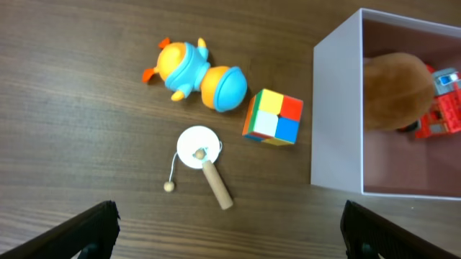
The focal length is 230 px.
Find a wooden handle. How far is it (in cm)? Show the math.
Location: (210, 172)
Endpoints: (205, 161), (228, 207)
Apparent size = √((228 - 205)² + (207 - 161)²) = 51 px
Actual size ≈ 5.9 cm
Distance = focal length × actual size / apparent size = 230 × 5.9 / 51 = 26.6 cm
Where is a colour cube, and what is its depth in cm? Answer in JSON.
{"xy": [271, 126], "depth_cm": 25.3}
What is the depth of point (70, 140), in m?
0.26
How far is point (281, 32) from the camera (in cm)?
32.7
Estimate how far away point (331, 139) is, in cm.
26.2
